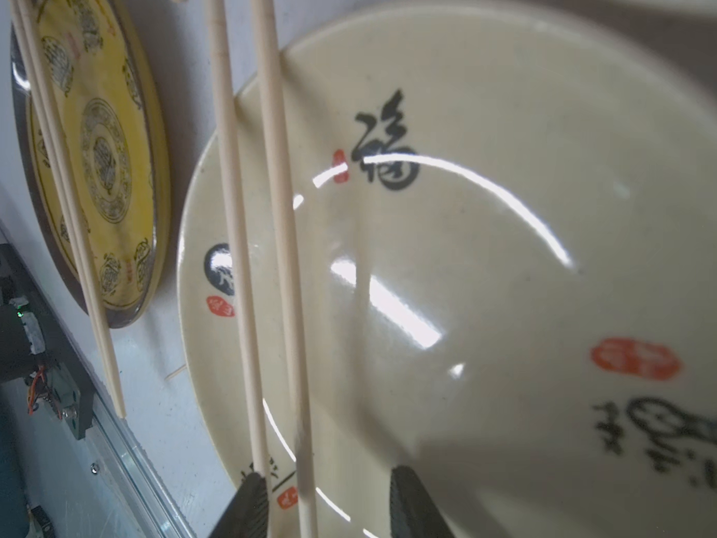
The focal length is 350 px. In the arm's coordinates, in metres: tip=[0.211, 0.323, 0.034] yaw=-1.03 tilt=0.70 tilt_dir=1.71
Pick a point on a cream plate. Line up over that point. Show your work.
Cream plate: at (484, 269)
Spot straight below the gripper: (311, 489)
Error right in the image ≈ 0.034 m
Error up in the image ≈ 0.059 m
Image right, in the arm's axes = (cos(yaw), sin(yaw)) = (cos(-1.03), sin(-1.03)) = (0.515, -0.857)
Image up, in the arm's axes = (-sin(yaw), cos(yaw)) = (0.857, 0.515)
Move = error right · image right + error up · image up = 0.034 · (0.515, -0.857) + 0.059 · (0.857, 0.515) = (0.068, 0.001) m
New position = tip + move = (0.211, 0.323) + (0.068, 0.001) = (0.279, 0.324) m
Distance to move = √(0.068² + 0.001²) = 0.068 m
Lined up before the move (within 0.02 m)? 0.068 ≥ 0.02, so no
